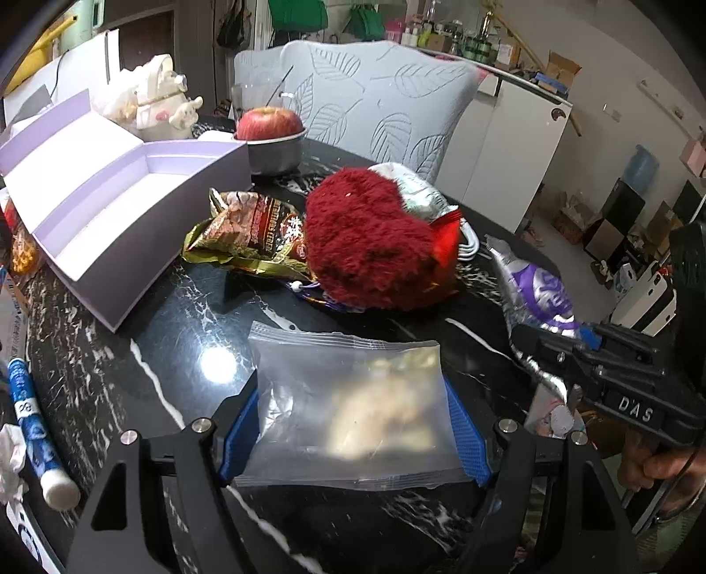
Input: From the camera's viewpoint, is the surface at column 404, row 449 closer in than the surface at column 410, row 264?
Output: yes
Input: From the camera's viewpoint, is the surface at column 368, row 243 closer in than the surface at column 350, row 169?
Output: yes
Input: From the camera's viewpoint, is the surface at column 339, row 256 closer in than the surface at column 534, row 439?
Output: no
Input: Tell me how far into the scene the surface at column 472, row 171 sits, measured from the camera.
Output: 134.4 cm
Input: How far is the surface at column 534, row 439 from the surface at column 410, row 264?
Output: 9.4 cm
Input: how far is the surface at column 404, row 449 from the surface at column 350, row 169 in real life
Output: 17.1 cm
